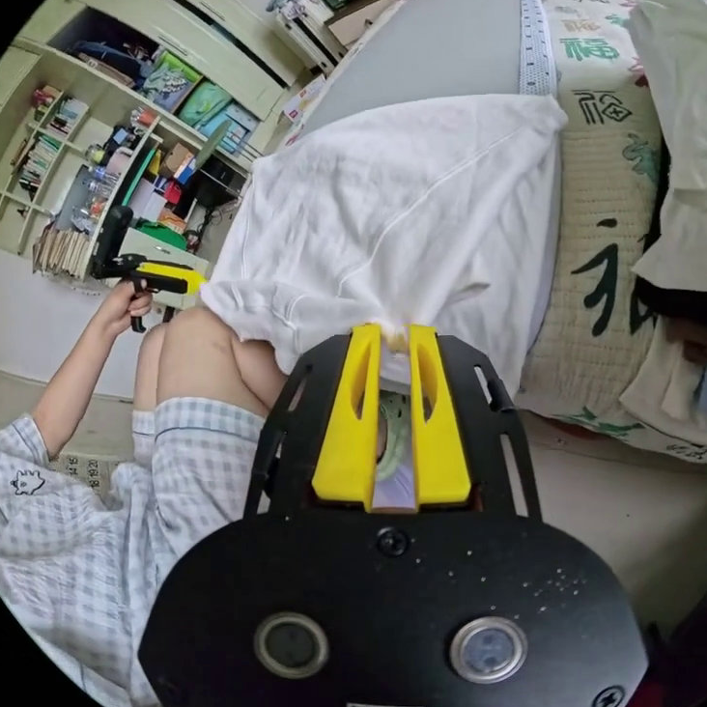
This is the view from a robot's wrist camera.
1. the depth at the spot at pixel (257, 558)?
The spot at pixel (257, 558) sits about 1.8 in away.
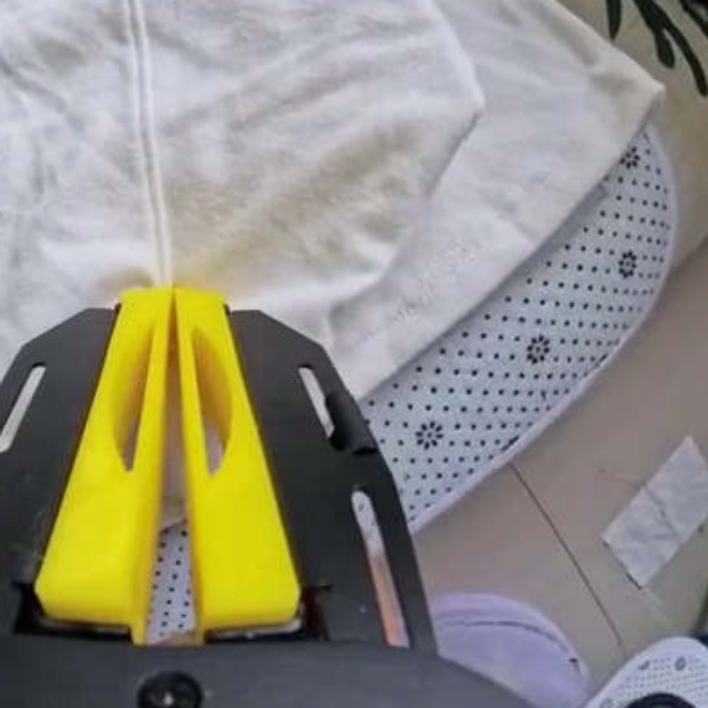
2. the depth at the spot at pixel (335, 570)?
The spot at pixel (335, 570) sits about 2.7 in away.
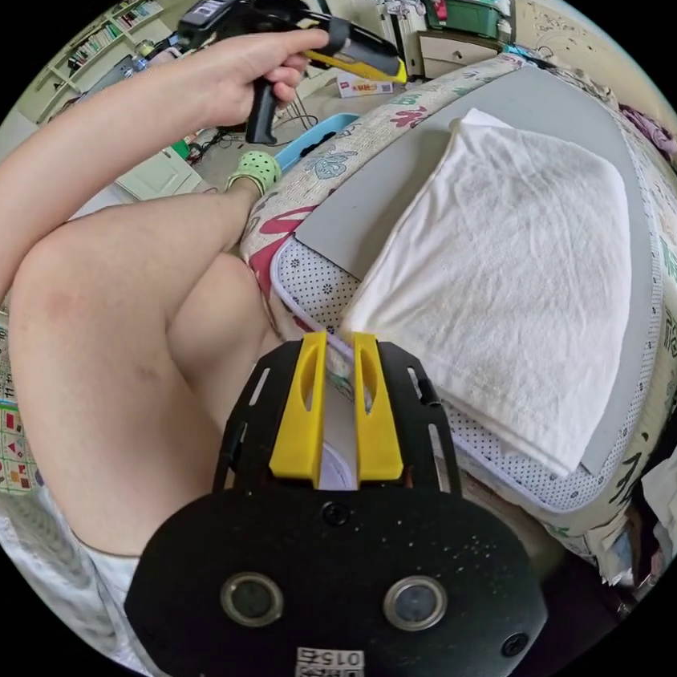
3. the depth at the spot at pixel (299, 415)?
The spot at pixel (299, 415) sits about 2.9 in away.
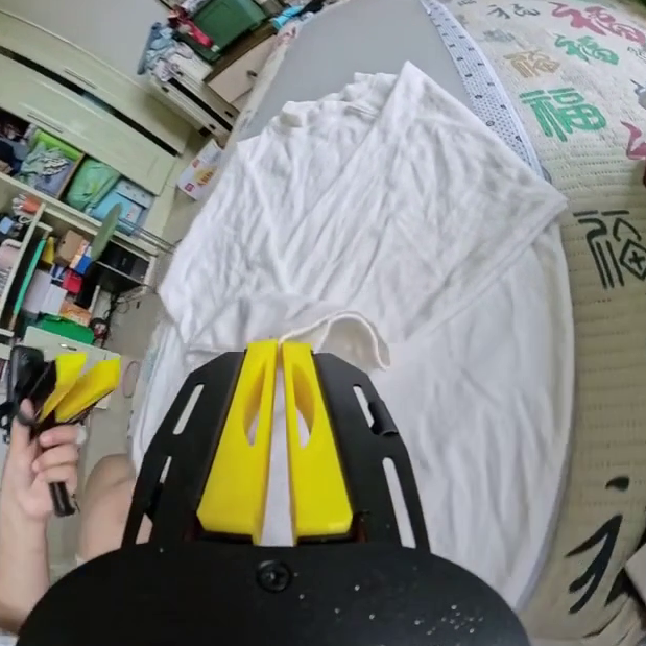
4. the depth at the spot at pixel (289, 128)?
The spot at pixel (289, 128) sits about 19.9 in away.
